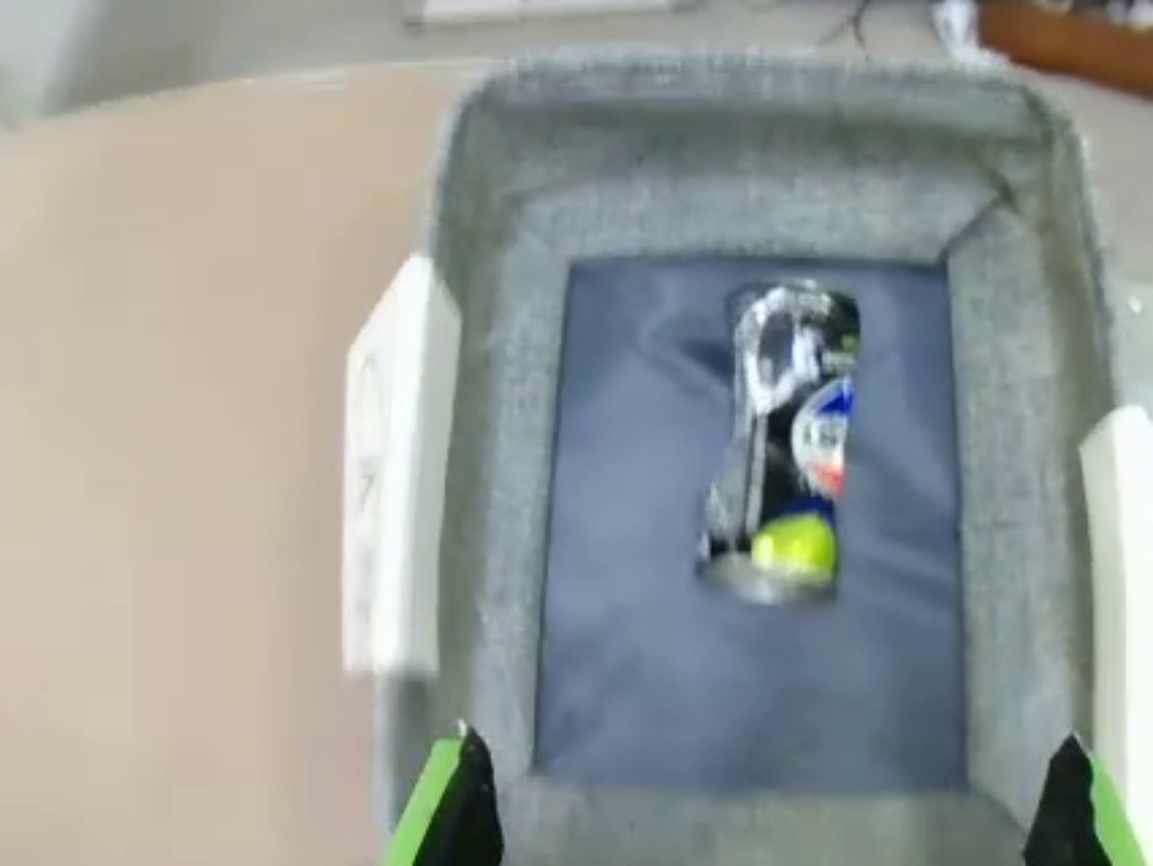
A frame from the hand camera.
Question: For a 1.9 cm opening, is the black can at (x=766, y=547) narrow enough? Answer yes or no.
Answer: No

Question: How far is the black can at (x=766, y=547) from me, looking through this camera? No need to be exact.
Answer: 33 cm

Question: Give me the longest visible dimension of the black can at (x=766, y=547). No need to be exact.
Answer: 12 cm

